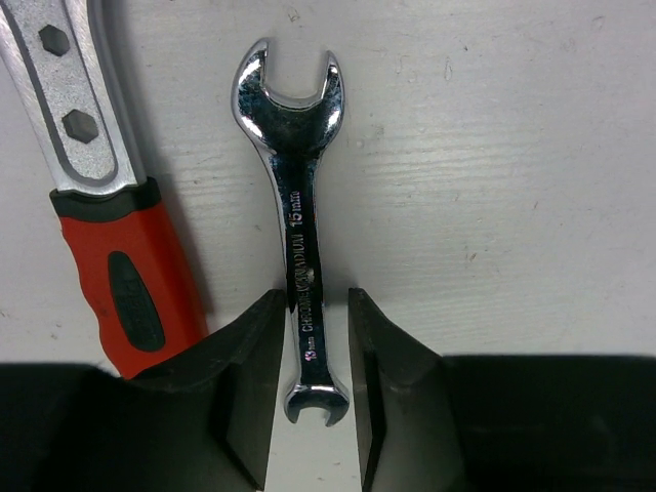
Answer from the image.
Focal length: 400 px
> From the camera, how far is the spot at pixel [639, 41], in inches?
~4.3 inches
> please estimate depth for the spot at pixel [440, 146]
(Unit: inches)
~4.8 inches
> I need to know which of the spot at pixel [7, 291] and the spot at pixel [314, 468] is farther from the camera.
the spot at pixel [314, 468]
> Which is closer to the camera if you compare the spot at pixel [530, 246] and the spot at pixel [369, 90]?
the spot at pixel [369, 90]
